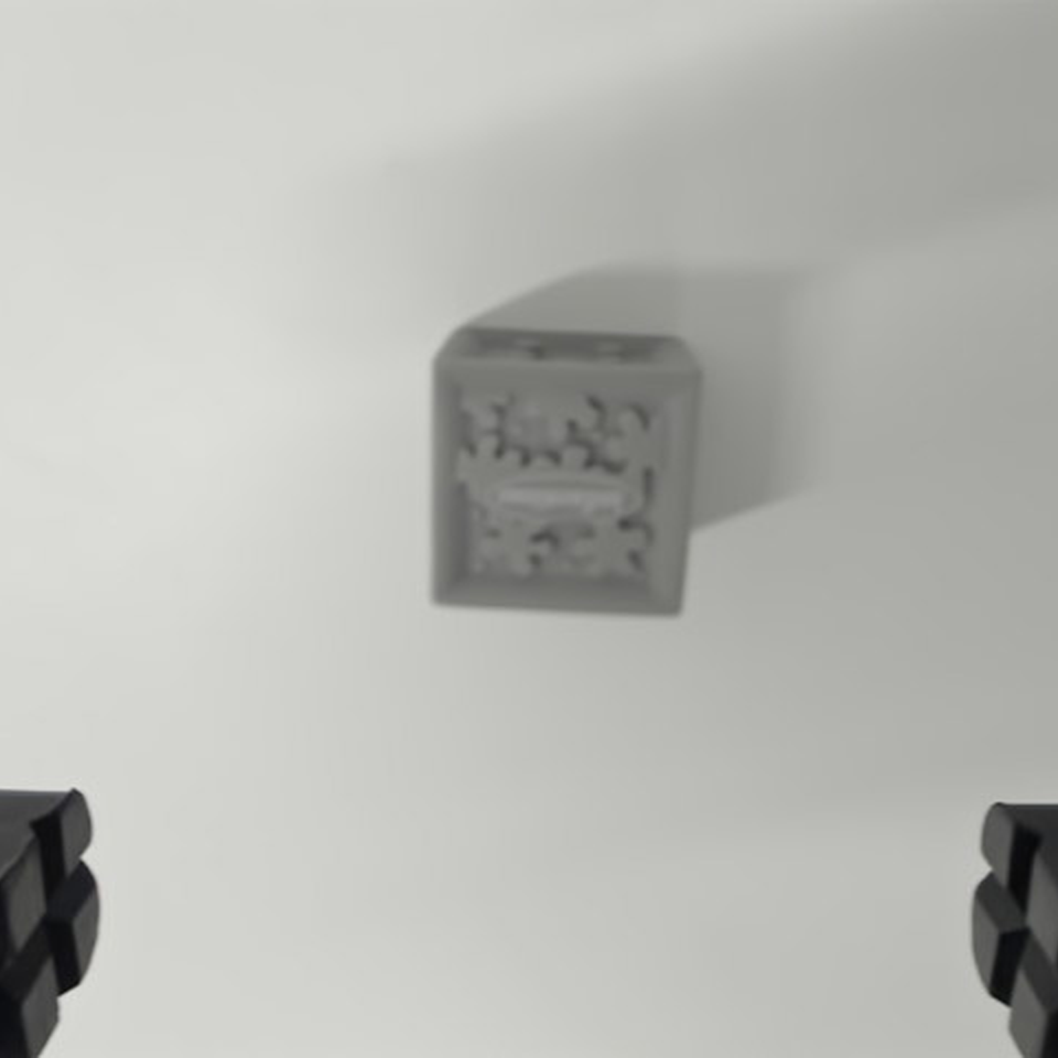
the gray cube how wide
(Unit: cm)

5.3 cm

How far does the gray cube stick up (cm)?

5.1 cm

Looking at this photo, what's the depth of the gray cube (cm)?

23.3 cm

